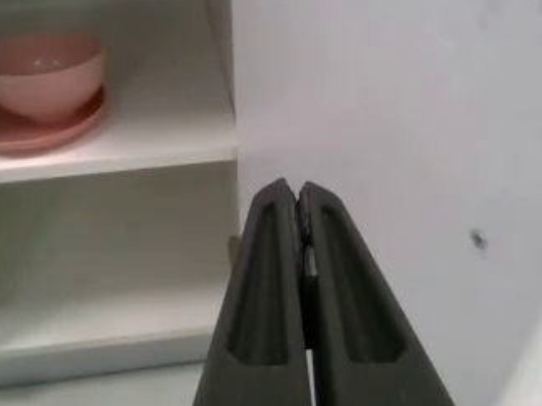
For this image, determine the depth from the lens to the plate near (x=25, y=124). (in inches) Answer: About 22.6 in from the camera.
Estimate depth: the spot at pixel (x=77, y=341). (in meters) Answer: Roughly 0.704 m from the viewpoint.
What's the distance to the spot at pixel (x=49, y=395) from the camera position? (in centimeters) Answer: That's 75.8 cm.
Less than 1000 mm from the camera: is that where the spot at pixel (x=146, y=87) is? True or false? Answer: true
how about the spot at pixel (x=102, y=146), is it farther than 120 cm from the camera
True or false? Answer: false
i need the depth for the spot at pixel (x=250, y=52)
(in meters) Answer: It's 0.476 m away.
